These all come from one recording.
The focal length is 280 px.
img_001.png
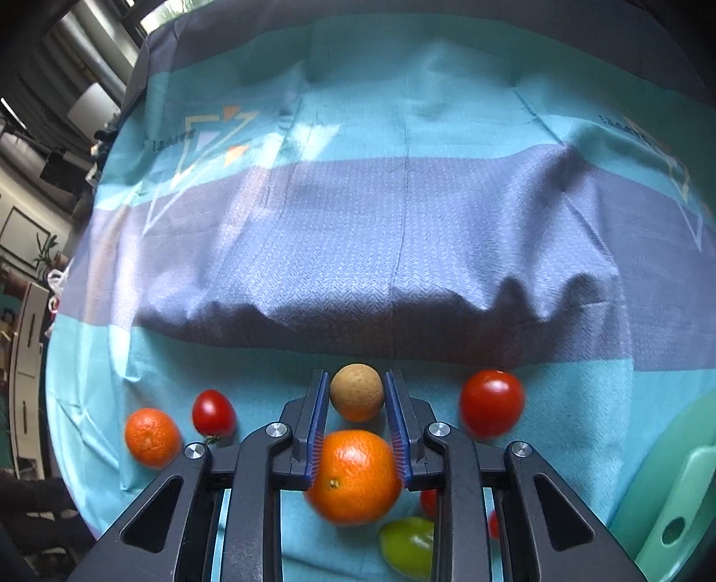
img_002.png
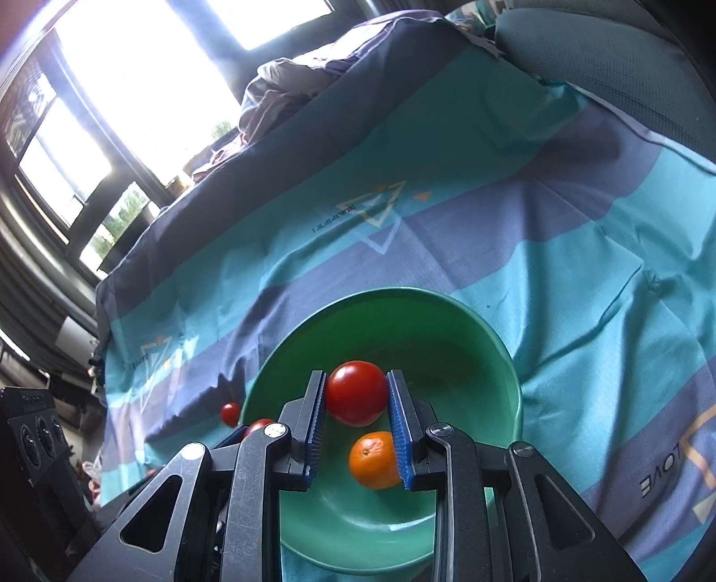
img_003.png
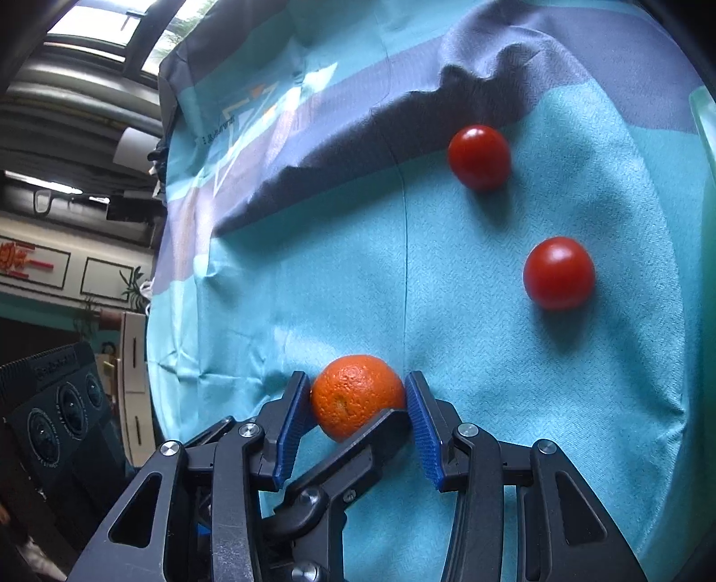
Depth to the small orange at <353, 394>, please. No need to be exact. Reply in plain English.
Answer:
Depth: 104 millimetres.
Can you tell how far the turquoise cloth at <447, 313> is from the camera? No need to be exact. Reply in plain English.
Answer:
Depth: 120 millimetres.
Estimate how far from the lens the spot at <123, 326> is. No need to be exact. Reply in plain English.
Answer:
Around 1430 millimetres.
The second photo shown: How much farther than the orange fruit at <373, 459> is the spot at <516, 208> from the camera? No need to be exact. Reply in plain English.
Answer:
Roughly 130 millimetres farther from the camera.
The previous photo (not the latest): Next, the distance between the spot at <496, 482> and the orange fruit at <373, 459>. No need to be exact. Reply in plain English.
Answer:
121 millimetres
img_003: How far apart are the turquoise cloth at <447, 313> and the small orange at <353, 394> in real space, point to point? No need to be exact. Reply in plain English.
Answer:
Around 55 millimetres.
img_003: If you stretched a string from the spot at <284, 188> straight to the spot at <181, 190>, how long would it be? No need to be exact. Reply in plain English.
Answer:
Roughly 359 millimetres in a straight line.
